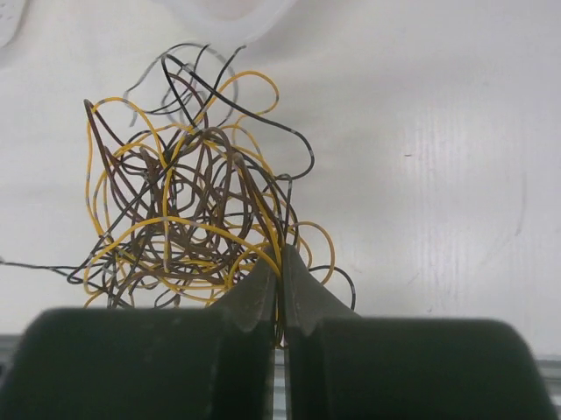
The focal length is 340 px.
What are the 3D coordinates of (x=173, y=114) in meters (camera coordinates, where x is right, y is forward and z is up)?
(-0.109, 0.336, 0.097)

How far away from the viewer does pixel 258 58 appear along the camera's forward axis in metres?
0.307

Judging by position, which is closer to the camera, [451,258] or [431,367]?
[431,367]

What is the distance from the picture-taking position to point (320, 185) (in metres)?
0.318

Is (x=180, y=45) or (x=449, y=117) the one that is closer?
(x=449, y=117)

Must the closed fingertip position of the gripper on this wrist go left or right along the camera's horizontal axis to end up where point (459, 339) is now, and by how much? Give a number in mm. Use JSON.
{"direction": "right", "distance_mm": 18}

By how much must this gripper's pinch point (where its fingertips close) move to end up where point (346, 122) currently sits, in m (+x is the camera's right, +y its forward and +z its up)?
(0.057, 0.152, 0.097)

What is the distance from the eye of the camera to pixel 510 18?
26.0 centimetres

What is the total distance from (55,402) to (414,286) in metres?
0.327

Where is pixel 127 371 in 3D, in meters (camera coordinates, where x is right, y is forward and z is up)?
(-0.014, 0.030, -0.014)

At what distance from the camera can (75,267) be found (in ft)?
1.323

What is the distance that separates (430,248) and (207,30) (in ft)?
0.938

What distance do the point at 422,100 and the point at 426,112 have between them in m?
0.011

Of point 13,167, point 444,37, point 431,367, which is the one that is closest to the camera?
point 431,367

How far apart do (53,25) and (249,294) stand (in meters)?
0.404

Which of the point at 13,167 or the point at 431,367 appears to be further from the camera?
the point at 13,167

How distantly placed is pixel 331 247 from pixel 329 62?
0.166m

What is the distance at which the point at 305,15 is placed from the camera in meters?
0.291

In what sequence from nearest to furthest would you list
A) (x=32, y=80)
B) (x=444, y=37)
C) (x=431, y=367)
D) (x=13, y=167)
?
(x=431, y=367)
(x=444, y=37)
(x=32, y=80)
(x=13, y=167)

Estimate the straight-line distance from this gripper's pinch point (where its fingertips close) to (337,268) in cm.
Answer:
19.1

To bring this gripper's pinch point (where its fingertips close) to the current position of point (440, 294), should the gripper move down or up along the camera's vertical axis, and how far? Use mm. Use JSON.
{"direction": "down", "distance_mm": 59}

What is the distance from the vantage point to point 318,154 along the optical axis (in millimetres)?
313

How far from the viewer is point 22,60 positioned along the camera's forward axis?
0.362 metres

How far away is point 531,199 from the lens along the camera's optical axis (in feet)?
0.921

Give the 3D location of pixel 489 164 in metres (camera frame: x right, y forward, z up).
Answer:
(0.172, 0.282, 0.040)

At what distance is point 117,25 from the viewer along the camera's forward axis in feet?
1.085

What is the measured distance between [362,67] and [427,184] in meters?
0.115
